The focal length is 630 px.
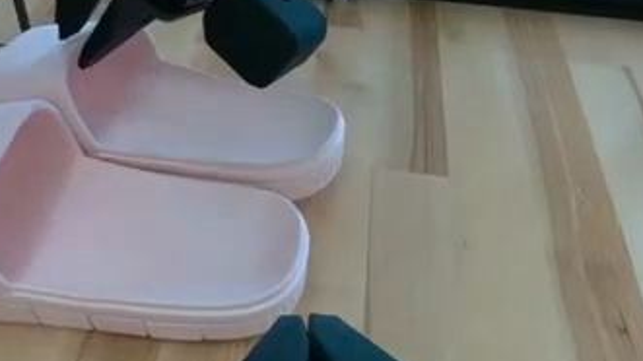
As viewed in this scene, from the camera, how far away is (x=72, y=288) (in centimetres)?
26.7

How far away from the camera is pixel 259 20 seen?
259mm

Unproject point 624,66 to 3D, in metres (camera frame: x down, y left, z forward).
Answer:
(-0.080, -0.215, 0.484)

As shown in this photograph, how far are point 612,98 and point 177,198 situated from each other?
1.010ft

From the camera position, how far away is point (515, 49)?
0.491 meters

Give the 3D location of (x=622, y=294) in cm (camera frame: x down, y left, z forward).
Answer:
(5.6, -14.6, 31.9)

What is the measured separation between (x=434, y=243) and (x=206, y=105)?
14.9 centimetres

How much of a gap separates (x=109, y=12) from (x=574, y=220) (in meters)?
0.264

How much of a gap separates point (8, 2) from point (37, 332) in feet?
1.049

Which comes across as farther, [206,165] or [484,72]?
[484,72]

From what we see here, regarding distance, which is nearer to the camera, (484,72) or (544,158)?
(544,158)

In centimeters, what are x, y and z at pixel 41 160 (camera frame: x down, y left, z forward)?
(-1.0, 13.7, 29.7)

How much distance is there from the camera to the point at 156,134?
34.1cm

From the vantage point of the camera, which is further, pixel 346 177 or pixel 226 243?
pixel 346 177

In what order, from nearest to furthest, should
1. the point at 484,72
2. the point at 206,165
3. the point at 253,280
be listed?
the point at 253,280, the point at 206,165, the point at 484,72

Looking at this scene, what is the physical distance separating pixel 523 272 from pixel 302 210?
0.117 m

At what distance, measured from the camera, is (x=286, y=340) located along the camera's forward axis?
9.0 centimetres

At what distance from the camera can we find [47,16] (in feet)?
1.547

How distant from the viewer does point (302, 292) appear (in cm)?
28.9

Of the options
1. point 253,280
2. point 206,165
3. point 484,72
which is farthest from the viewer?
point 484,72

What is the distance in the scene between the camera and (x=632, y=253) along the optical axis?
1.121ft

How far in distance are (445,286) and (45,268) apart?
0.191 meters

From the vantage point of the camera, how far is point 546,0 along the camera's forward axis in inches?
21.15
